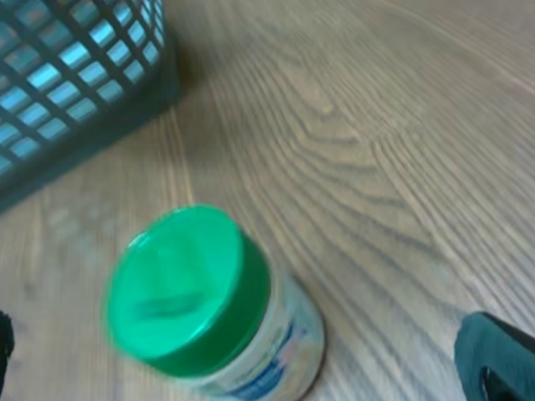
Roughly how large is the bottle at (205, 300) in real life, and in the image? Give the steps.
Actual size: about 10.1 cm
Edges: (124, 256), (320, 362)
Size in pixels = sqrt((320 - 124)^2 + (362 - 256)^2) = 223 px
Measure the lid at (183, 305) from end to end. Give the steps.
Actual size: about 6.1 cm
Edges: (152, 365), (229, 218)
Size in pixels = sqrt((229 - 152)^2 + (365 - 218)^2) = 166 px
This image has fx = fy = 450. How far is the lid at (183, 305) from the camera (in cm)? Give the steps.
Depth = focal length * actual size / size in pixels = 450 * 6.1 / 166 = 16.5 cm
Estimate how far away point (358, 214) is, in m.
0.257
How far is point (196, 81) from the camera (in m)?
0.456
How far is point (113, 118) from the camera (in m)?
0.437
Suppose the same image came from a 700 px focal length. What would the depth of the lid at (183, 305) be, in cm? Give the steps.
Depth = focal length * actual size / size in pixels = 700 * 6.1 / 166 = 25.7 cm
